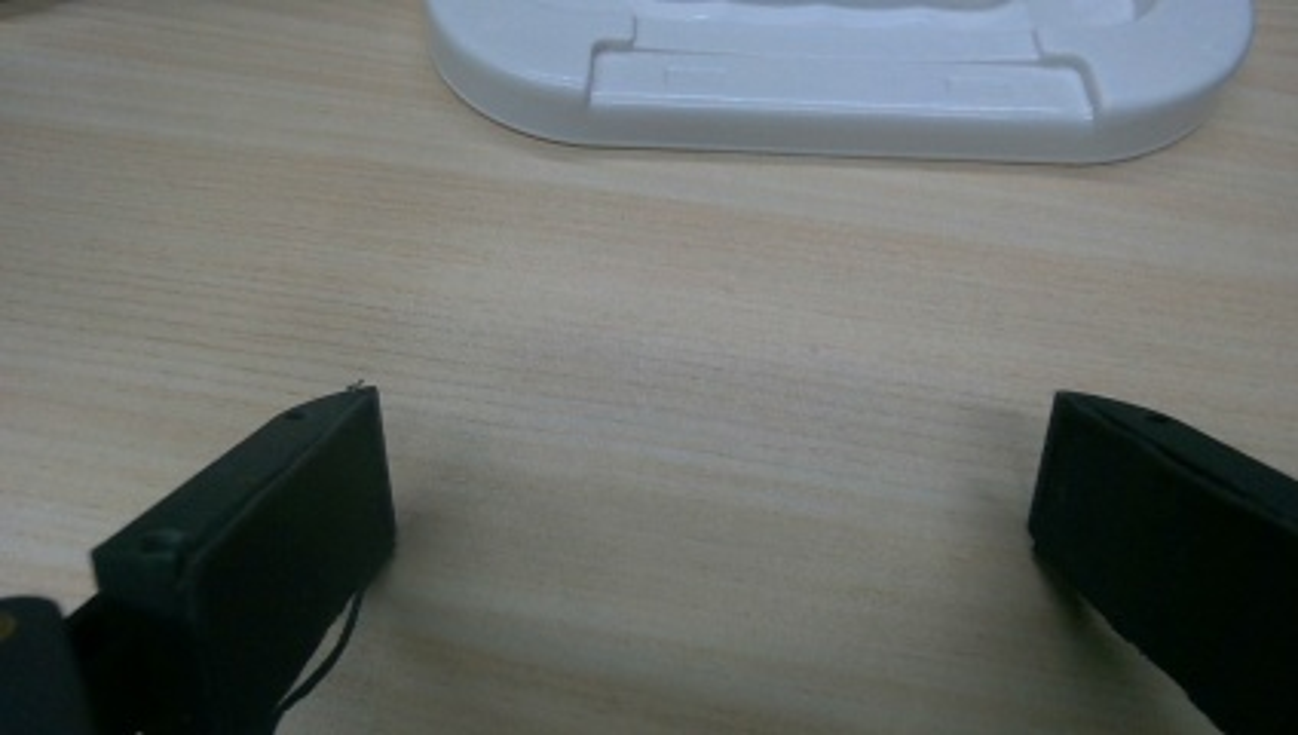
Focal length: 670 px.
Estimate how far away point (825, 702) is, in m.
0.086
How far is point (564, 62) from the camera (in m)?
0.126
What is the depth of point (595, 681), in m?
0.088
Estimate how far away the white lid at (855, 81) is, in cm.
12.7
